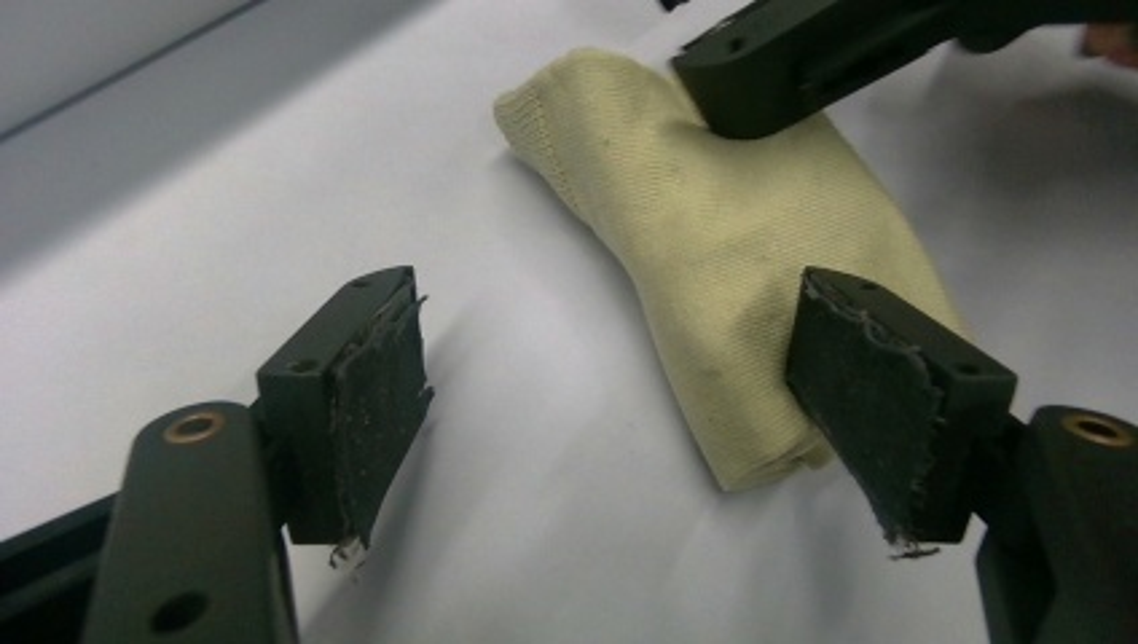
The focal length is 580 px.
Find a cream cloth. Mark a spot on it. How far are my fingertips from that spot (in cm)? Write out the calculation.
Where the fingertips would meet: at (595, 297), depth: about 10.8 cm
Cream cloth: at (717, 213), depth: about 10.7 cm
Ahead = object depth - fingertip depth = 10.7 - 10.8 = -0.1 cm
Right of the fingertips: about 2.3 cm
Down from the fingertips: about -1.5 cm
Distance = sqrt(ahead^2 + right^2 + down^2) = sqrt((-0.1)^2 + 2.3^2 + (-1.5)^2) = 2.7 cm
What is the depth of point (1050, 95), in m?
0.177
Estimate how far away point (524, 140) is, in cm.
12.2
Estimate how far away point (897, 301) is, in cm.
8.0
